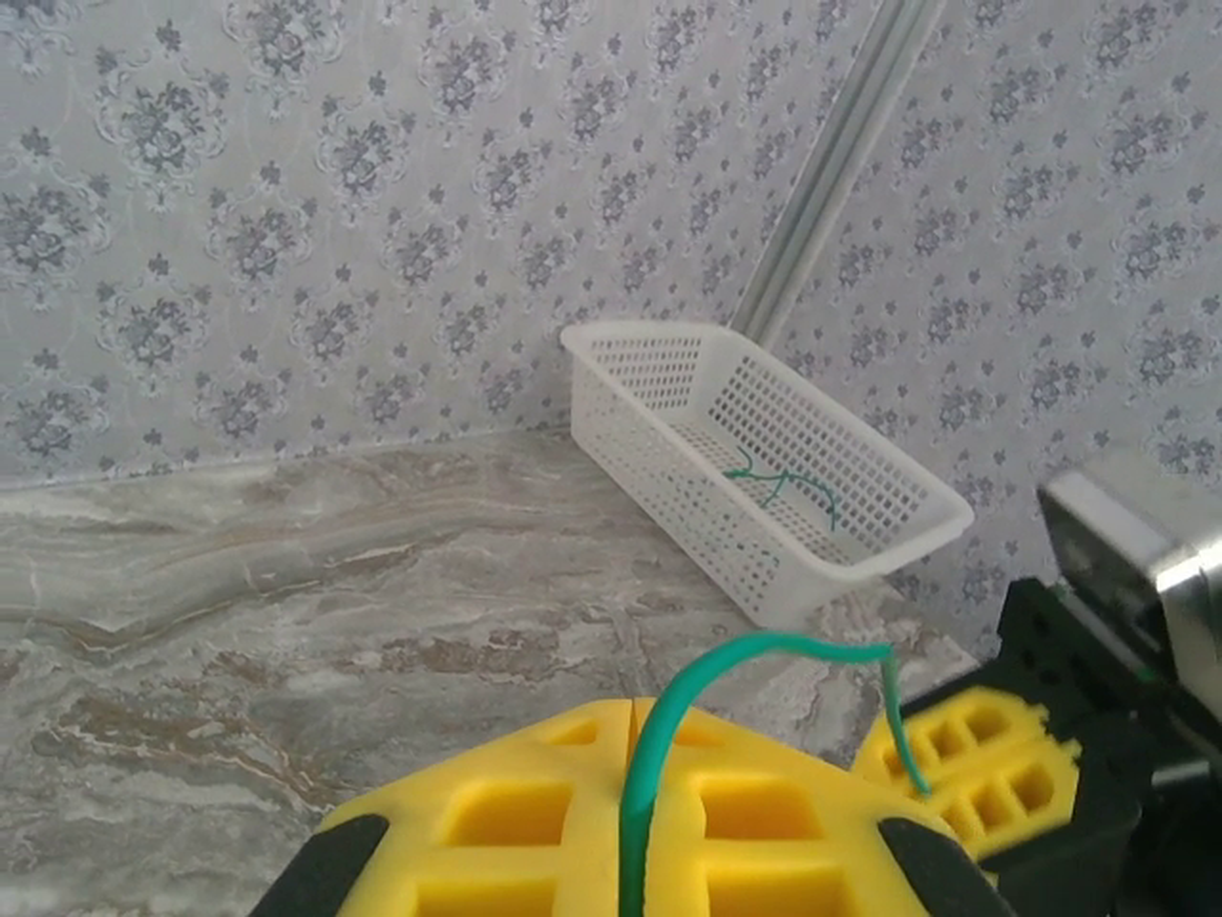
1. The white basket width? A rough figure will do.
Best guess: 335 millimetres.
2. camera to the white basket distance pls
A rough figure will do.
Around 841 millimetres.
